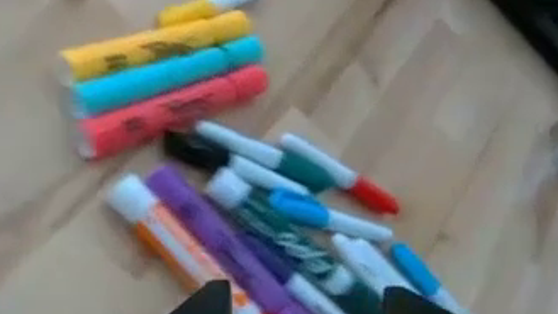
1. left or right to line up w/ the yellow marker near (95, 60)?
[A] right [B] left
B
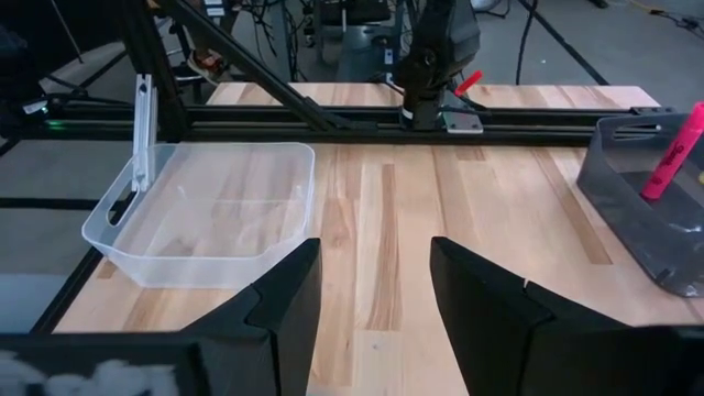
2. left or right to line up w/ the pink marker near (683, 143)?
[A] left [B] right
B
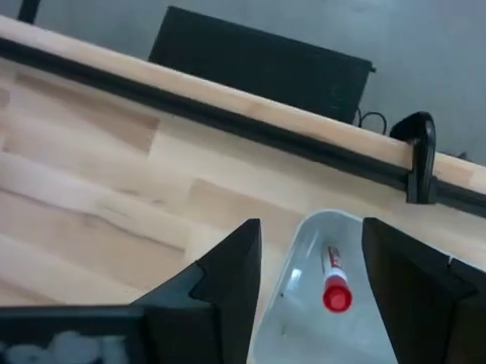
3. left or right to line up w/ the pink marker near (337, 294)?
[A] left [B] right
B
